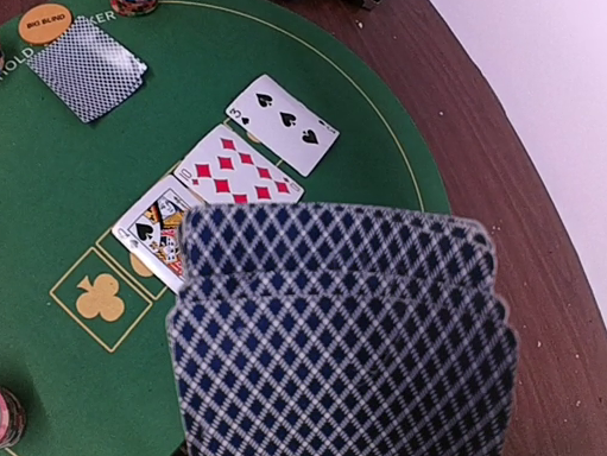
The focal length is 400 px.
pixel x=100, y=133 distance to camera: 0.265 m
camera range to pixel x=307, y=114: 0.336 m
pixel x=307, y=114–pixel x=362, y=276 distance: 0.290 m
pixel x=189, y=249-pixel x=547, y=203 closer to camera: Pixel x=189, y=249
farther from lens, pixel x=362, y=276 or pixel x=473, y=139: Pixel x=473, y=139
